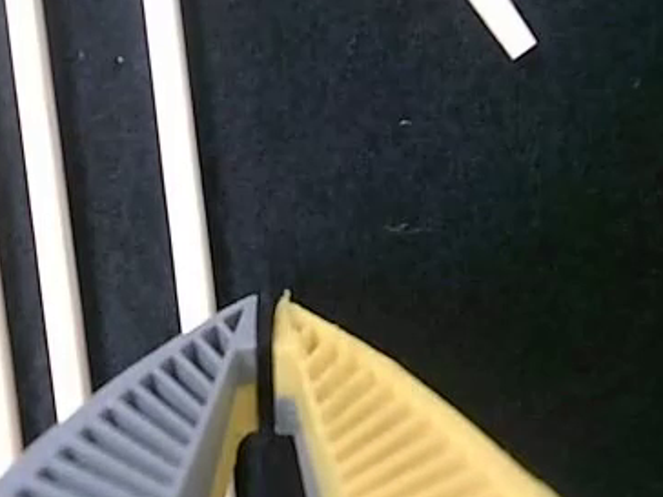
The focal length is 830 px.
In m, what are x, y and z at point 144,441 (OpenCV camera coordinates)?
(-0.022, 0.022, 0.097)

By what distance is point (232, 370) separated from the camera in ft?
0.366

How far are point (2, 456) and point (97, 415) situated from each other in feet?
0.184

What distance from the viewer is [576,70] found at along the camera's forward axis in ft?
0.455

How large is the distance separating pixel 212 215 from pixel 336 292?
0.99 inches

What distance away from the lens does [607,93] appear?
0.139m

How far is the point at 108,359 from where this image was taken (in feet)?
0.476

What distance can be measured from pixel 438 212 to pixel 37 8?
0.258 ft

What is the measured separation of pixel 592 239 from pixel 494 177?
19mm

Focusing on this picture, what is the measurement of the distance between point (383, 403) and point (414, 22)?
0.068m

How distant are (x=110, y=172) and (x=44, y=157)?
0.012m

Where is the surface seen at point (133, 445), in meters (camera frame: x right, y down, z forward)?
(-0.022, 0.022, 0.095)

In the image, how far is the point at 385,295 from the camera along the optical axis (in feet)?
0.464

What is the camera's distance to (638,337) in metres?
0.139

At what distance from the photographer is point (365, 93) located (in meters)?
0.141

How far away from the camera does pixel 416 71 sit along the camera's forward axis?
0.140 meters

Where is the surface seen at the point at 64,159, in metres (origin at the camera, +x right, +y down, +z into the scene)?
(-0.047, -0.016, 0.144)

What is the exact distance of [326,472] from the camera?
0.095 m
